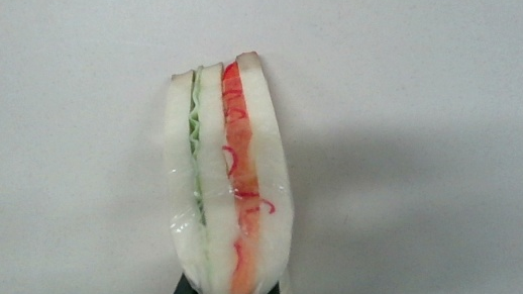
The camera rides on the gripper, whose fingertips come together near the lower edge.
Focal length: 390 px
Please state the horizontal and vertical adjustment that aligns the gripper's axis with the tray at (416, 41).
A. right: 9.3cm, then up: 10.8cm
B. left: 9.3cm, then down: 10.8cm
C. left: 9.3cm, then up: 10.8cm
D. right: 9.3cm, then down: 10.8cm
A

